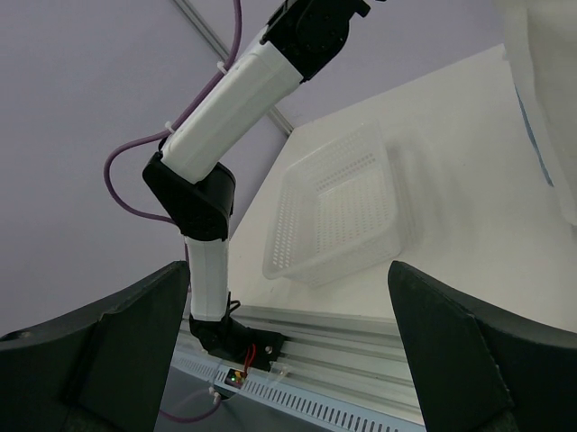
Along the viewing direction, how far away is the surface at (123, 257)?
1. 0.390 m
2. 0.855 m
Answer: 2. 0.855 m
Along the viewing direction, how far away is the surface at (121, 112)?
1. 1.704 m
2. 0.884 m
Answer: 2. 0.884 m
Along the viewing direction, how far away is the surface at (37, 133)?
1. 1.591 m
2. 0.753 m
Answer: 2. 0.753 m
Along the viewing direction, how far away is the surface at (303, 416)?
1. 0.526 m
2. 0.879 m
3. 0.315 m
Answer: 1. 0.526 m
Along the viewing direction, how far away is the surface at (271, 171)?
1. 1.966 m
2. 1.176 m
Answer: 2. 1.176 m
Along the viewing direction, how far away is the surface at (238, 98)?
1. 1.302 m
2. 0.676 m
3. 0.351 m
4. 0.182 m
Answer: 3. 0.351 m
